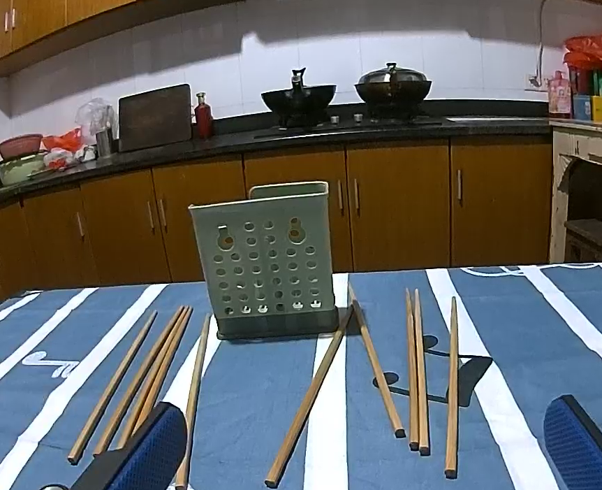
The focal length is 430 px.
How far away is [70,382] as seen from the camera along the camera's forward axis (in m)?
0.38

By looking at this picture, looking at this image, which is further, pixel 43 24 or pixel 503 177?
pixel 43 24

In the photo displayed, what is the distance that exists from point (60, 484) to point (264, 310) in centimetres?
25.8

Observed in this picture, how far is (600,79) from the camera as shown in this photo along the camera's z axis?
1595 mm

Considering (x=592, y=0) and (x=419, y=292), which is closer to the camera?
(x=419, y=292)

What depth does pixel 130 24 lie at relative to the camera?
1.93 m

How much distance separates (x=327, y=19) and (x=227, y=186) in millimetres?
982

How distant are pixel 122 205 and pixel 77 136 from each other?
813 millimetres

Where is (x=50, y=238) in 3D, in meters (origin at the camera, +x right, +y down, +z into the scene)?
(-1.169, -0.054, 1.760)

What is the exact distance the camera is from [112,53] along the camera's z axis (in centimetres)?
204.1

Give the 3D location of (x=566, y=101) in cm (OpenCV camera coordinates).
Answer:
(124.1, -72.6, 171.3)

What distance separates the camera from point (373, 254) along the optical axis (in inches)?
63.52

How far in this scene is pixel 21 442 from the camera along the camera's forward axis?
0.29 m

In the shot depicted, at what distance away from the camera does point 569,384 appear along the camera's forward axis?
286mm

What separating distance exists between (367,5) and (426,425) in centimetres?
203.1

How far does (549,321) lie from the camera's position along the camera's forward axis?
15.25 inches

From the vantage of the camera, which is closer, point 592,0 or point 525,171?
point 525,171

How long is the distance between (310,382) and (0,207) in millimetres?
1873

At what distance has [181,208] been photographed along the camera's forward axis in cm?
164.2

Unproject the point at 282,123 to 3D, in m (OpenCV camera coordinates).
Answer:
(-0.087, -0.515, 1.785)

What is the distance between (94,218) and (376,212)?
1.17m

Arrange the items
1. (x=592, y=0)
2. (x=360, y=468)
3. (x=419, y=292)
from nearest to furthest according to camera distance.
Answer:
(x=360, y=468) < (x=419, y=292) < (x=592, y=0)

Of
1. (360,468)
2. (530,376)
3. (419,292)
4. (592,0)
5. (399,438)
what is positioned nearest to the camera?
(360,468)
